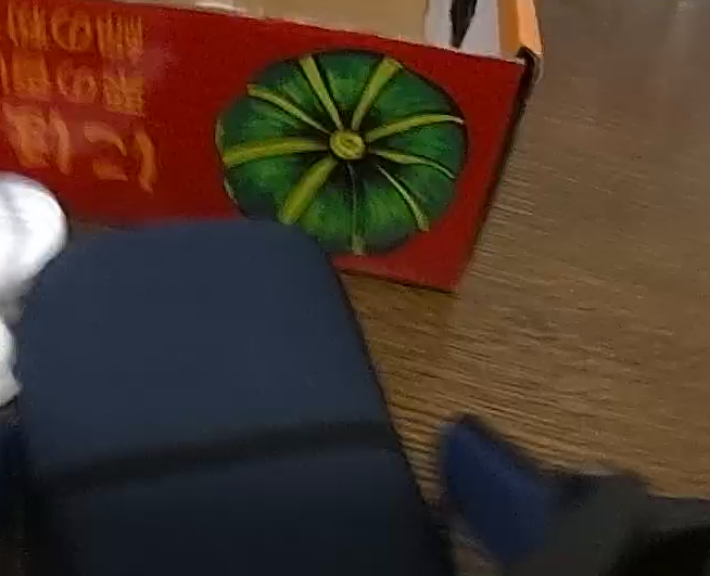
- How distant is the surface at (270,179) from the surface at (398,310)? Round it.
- approx. 2 inches
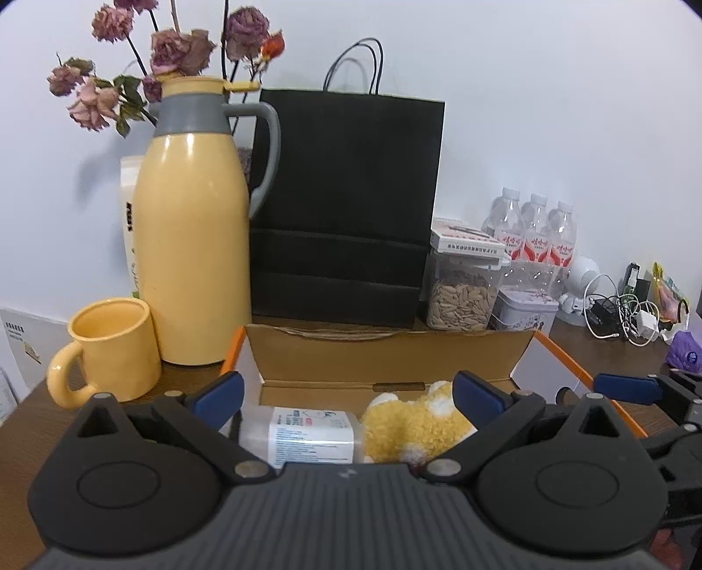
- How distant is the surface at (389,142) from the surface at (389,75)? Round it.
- approx. 7 inches
